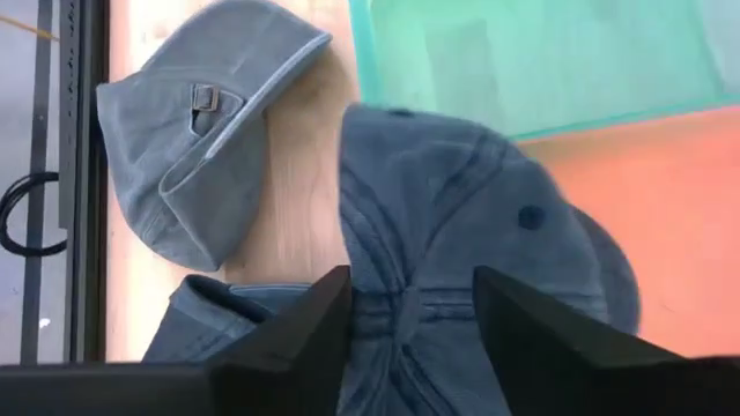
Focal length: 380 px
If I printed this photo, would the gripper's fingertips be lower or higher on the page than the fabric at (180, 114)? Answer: lower
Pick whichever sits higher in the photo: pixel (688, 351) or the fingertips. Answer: the fingertips
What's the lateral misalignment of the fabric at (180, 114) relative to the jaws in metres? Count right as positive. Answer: -0.172
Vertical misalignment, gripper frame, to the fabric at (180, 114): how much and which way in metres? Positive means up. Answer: 0.026
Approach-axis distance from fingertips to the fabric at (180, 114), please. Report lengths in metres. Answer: 0.224
